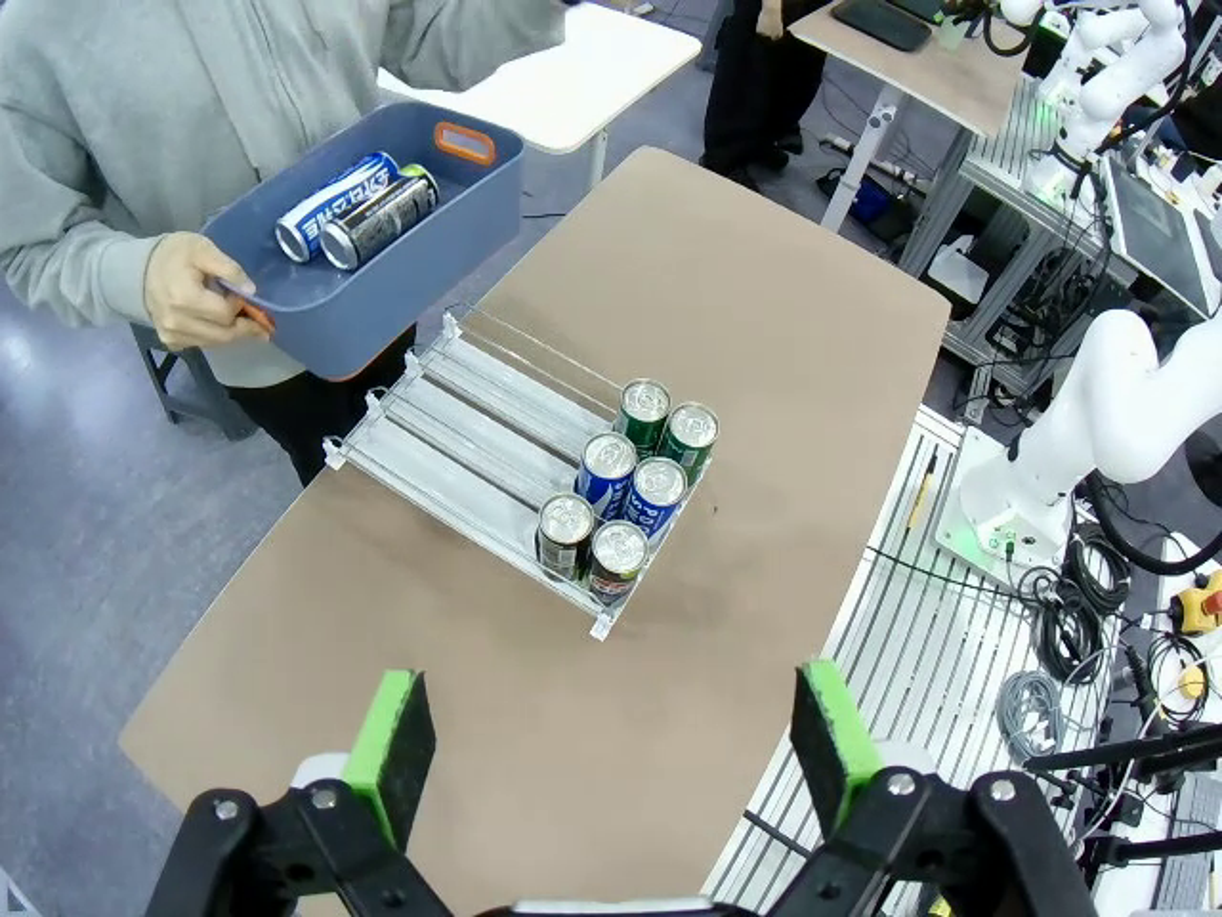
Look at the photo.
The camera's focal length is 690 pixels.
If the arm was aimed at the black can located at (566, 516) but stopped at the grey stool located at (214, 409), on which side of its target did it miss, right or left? left
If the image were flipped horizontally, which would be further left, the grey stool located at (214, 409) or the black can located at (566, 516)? the black can
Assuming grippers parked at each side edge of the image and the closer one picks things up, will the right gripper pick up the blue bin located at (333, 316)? no
